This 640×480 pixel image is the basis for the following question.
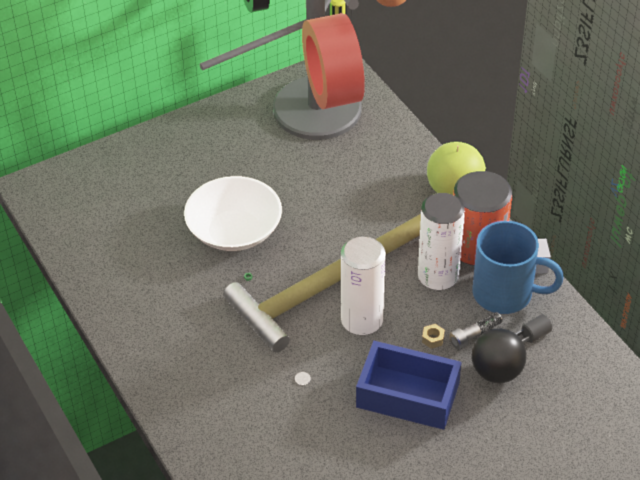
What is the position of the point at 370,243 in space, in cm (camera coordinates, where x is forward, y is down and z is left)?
(178.4, 0.4, -6.1)

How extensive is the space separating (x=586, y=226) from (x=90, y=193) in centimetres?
92.3

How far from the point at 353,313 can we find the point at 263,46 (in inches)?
24.92

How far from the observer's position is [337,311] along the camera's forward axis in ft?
6.189

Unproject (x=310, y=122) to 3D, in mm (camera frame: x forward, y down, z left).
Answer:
(2106, -168, 14)

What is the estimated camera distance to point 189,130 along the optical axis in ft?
6.950

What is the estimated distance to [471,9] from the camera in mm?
3638

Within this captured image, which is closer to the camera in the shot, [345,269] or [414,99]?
[345,269]

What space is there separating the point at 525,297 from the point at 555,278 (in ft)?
0.157

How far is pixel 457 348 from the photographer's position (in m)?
1.836

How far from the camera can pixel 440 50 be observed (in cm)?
353.4

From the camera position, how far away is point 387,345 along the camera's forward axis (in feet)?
5.888

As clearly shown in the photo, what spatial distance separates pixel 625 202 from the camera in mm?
2392

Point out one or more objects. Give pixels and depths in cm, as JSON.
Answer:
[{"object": "ball", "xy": [499, 355], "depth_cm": 176.0}]

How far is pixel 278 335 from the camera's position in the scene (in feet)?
5.995

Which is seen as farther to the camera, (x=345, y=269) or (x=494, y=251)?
(x=494, y=251)

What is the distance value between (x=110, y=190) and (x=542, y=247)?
0.597 meters

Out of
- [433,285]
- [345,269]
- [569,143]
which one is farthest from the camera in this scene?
[569,143]
